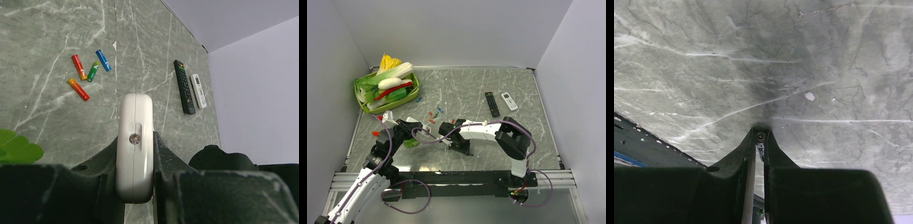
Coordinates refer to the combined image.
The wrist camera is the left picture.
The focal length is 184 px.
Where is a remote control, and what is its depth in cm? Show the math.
Location: (184, 88)
Edge pixels: (177, 60), (190, 114)
Apparent span = √((190 - 177)² + (114 - 60)²) = 56 px
Real span ≈ 18.5 cm
Depth = focal length · real span / apparent span = 184 · 18.5 / 56 = 60.8 cm
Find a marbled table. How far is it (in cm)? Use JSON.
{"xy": [56, 37], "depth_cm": 29.4}
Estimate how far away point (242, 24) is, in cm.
78.7
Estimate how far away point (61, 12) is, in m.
0.31
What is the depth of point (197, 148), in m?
0.61
